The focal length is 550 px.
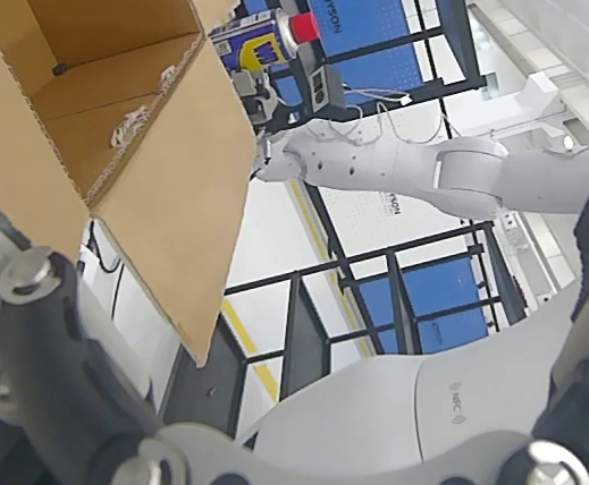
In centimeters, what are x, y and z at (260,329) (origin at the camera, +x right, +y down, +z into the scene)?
(-14.4, 36.9, 253.5)

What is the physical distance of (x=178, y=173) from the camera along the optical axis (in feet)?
1.253

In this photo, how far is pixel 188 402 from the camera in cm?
182.7

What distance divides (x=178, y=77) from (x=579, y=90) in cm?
607.6

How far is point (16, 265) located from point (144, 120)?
29.0 centimetres

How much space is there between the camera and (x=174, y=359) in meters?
1.865

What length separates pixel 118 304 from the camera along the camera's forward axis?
158.2cm

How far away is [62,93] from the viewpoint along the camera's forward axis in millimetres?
459

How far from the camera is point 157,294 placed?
1.051 feet

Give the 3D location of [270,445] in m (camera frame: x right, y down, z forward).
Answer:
(-0.022, 0.195, 0.584)

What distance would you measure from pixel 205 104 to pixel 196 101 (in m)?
0.019

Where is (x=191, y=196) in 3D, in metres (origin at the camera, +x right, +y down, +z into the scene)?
(-0.072, -0.032, 0.389)

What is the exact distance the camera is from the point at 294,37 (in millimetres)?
627

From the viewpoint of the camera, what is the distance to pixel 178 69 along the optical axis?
43.1cm

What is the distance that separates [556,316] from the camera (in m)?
0.495
